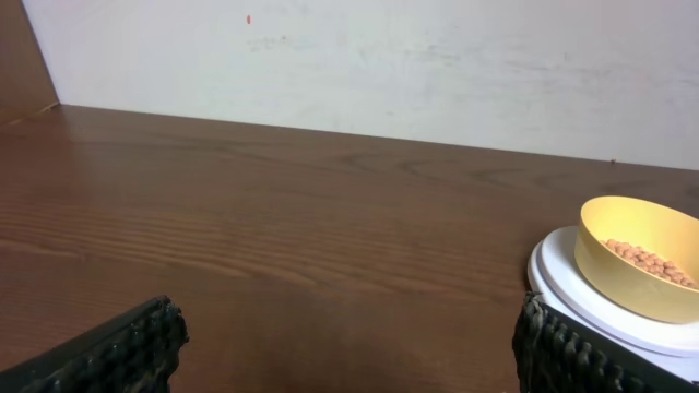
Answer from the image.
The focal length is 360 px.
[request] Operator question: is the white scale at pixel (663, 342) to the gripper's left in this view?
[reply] no
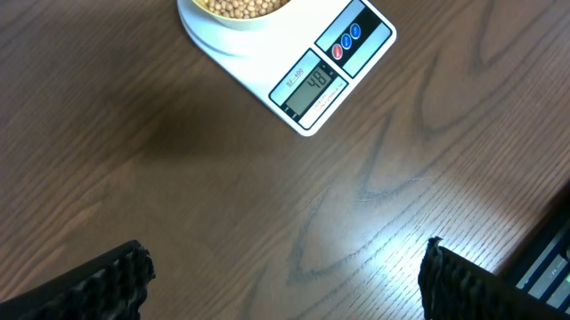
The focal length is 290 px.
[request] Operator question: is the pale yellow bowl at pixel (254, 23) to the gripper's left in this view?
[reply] yes
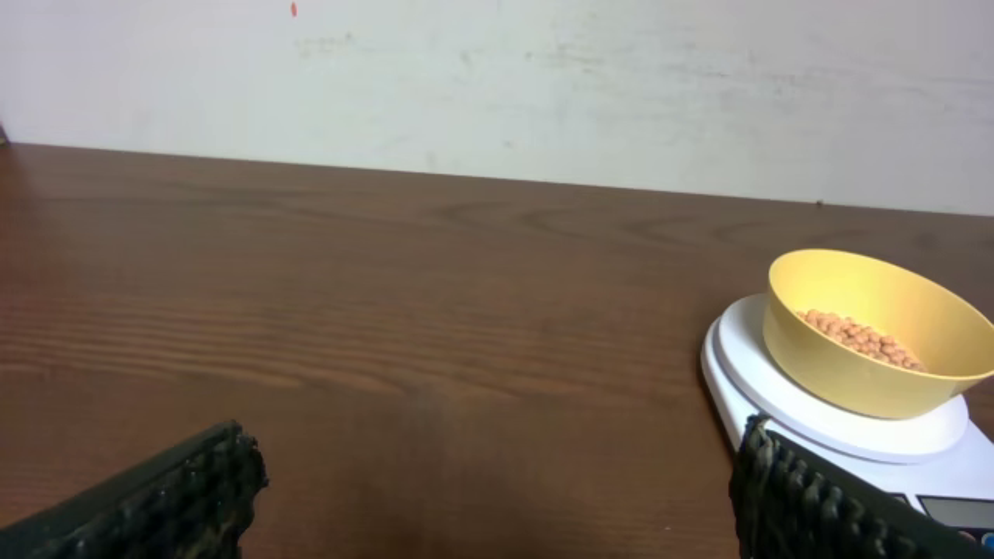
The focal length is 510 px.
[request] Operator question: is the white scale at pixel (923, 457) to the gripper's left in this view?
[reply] no
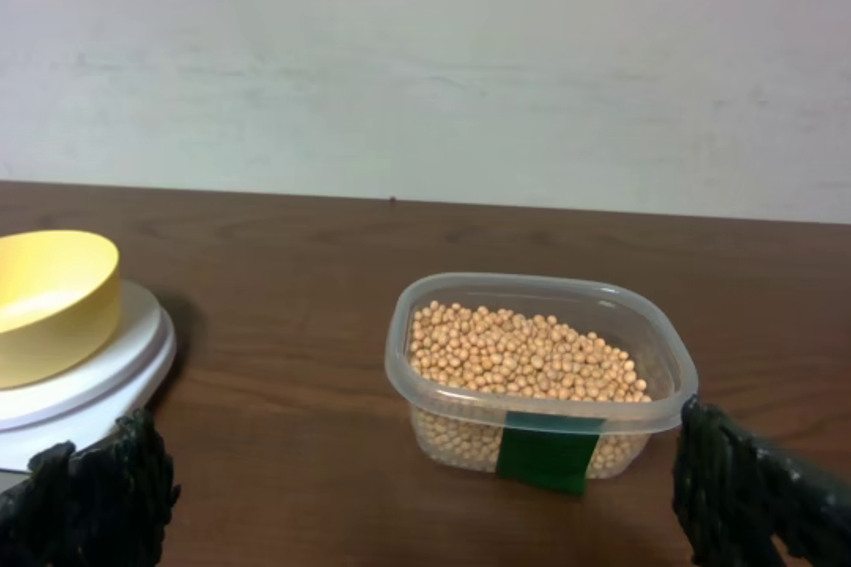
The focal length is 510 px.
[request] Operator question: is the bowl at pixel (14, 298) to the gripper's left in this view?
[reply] yes
